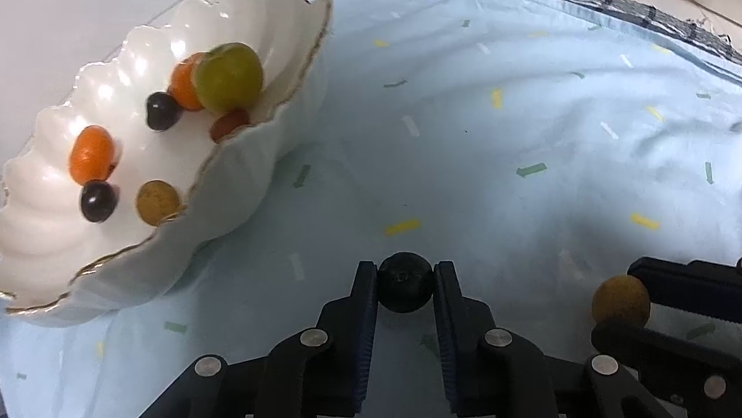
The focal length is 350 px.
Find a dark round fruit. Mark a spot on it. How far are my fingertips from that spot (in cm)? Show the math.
Where the fingertips would meet: at (404, 274), depth: about 13.1 cm
Dark round fruit: at (405, 290), depth: about 11.5 cm
Forward = object depth - fingertip depth = 11.5 - 13.1 = -1.6 cm
Right of the fingertips: about 0.0 cm
Down from the fingertips: about 0.1 cm
Distance = sqrt(forward^2 + right^2 + down^2) = sqrt((-1.6)^2 + 0.0^2 + 0.1^2) = 1.6 cm
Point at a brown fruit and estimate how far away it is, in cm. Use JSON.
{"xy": [620, 299], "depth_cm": 9.7}
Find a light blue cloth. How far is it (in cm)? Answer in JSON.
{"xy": [523, 113], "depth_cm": 19.0}
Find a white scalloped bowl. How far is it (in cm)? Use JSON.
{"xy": [123, 251], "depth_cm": 8.0}
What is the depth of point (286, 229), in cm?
15.9
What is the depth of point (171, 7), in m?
0.29
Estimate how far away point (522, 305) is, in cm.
12.5
